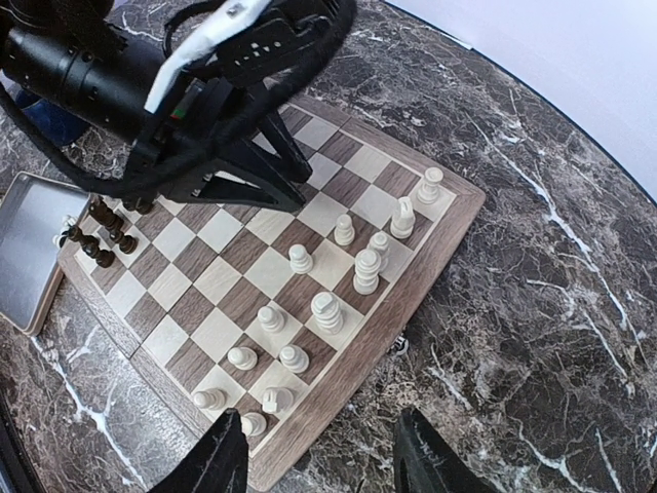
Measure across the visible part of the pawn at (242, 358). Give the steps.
Physical size ≈ 2.0 cm
Endpoints: (228, 358), (257, 358)
Size in pixels = 257 - 228 = 29 px
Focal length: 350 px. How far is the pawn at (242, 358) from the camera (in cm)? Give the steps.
Depth = focal length × physical size / size in pixels = 350 × 2.0 / 29 = 24.1 cm
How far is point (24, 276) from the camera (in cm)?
29.8
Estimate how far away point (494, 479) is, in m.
0.209
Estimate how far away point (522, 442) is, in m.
0.219
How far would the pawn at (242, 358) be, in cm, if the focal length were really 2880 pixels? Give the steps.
Depth = focal length × physical size / size in pixels = 2880 × 2.0 / 29 = 198.6 cm
